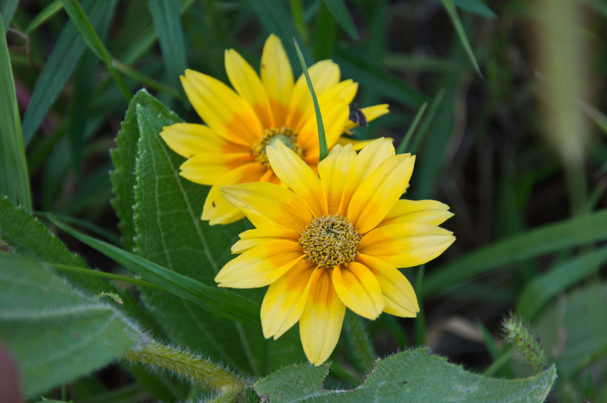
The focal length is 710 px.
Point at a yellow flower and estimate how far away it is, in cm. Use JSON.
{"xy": [333, 240], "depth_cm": 24.1}
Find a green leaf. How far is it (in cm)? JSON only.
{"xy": [193, 254], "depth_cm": 28.3}
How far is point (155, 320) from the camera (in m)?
0.295
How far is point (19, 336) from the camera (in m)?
0.216
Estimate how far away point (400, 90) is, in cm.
34.6
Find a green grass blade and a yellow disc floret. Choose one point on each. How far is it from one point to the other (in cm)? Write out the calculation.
Green grass blade: at (175, 281), depth ≈ 24.9 cm
Yellow disc floret: at (330, 241), depth ≈ 24.1 cm
Gap across the image ≈ 5.6 cm
Depth gap = 24.9 - 24.1 = 0.8 cm
Straight-line distance = sqrt(gap across the image^2 + depth gap^2) = sqrt(5.6^2 + 0.8^2) = 5.7 cm
